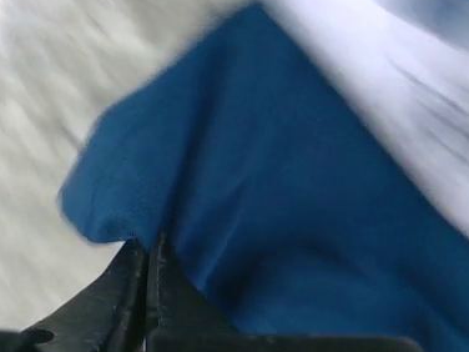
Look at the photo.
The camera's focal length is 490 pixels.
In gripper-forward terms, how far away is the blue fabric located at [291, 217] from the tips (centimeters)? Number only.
3.0
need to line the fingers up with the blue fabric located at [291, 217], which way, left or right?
right
